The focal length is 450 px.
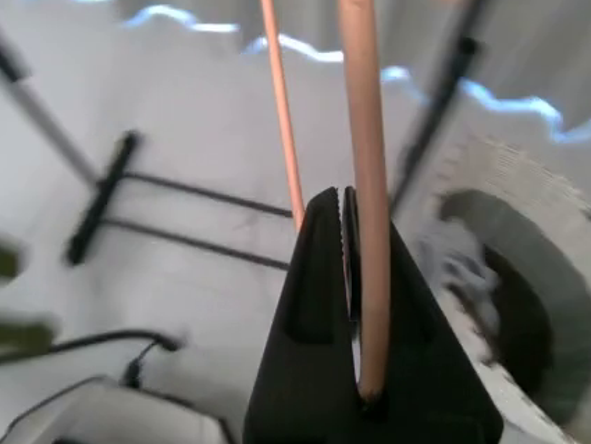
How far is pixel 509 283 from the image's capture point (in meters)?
0.987

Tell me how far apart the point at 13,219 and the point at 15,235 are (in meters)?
0.053

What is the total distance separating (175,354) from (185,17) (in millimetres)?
1030

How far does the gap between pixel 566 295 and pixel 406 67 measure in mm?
769

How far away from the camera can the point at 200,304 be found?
1.104 metres

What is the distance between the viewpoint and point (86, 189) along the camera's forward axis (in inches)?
48.02

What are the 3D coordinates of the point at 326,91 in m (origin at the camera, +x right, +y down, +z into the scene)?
(0.094, -0.402, 1.370)

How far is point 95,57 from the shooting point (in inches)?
55.11

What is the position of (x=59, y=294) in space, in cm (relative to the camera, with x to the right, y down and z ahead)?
(-57.7, 17.6, 110.3)

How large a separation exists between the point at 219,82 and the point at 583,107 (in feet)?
3.515

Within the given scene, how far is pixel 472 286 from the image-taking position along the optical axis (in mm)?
637

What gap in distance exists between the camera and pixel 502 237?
937 millimetres

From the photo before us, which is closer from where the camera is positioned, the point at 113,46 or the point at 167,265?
the point at 167,265

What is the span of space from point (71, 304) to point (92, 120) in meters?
0.541

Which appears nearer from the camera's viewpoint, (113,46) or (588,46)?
(588,46)

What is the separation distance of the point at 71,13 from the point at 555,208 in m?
1.533

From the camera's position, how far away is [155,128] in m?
1.302

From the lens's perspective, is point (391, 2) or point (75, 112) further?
point (75, 112)

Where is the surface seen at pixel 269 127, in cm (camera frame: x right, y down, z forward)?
(-7.7, -27.7, 131.1)

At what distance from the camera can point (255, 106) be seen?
1340 mm

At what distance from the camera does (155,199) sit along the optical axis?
47.77 inches
